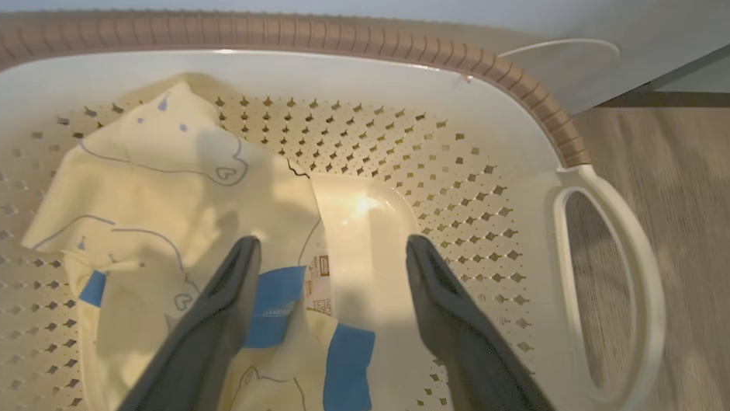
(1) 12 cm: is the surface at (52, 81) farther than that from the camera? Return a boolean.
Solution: true
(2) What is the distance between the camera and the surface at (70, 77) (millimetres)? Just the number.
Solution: 157
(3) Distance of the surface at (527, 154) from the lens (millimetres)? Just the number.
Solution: 176
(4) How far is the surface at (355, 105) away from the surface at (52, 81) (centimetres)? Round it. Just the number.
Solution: 15
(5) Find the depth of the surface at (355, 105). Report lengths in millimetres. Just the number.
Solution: 216
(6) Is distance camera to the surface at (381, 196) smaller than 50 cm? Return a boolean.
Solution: true
